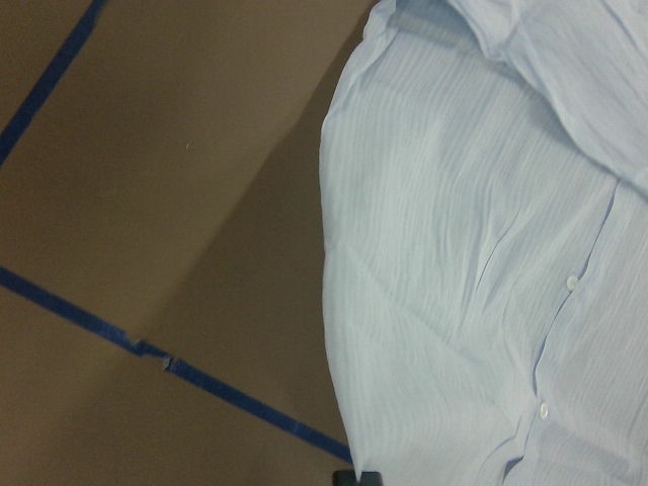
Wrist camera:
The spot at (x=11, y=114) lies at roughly 28.9 centimeters from the camera.
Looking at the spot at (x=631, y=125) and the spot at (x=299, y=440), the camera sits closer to the spot at (x=299, y=440).
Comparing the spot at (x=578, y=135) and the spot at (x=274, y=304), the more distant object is the spot at (x=578, y=135).
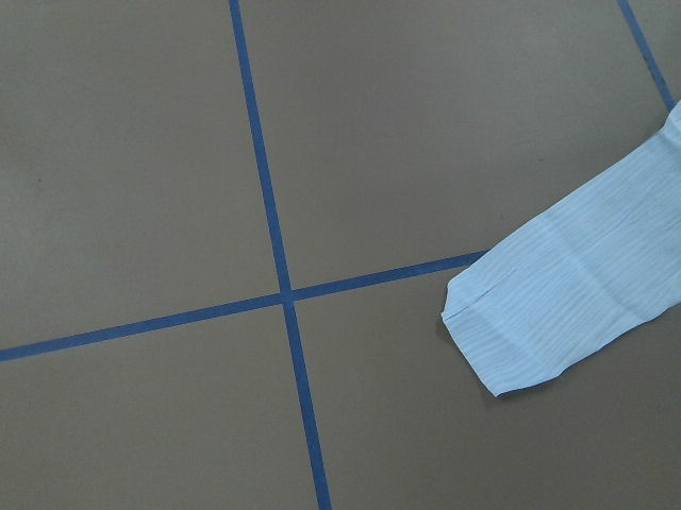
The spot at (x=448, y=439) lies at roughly 39.9 centimeters from the camera.
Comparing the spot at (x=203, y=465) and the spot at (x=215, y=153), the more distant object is the spot at (x=215, y=153).
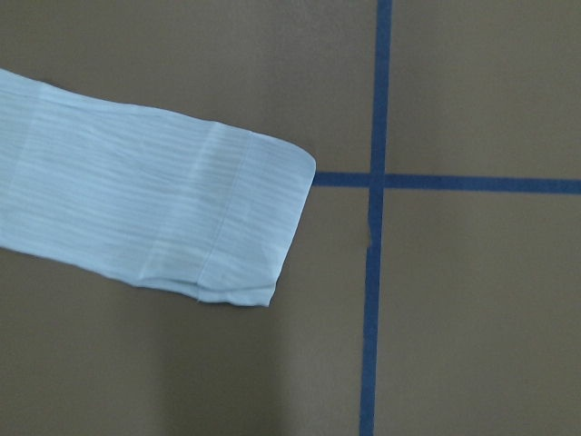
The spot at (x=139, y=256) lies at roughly 29.2 centimeters from the camera.
